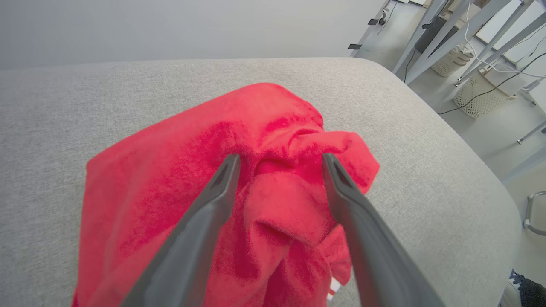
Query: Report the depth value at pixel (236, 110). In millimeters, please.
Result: 128 mm
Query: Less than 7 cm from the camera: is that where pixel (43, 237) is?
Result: no
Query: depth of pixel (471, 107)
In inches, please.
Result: 59.9 in
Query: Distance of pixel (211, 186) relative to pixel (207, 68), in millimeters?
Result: 266 mm
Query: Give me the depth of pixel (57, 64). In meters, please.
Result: 0.392 m
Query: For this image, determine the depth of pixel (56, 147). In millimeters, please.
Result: 163 mm
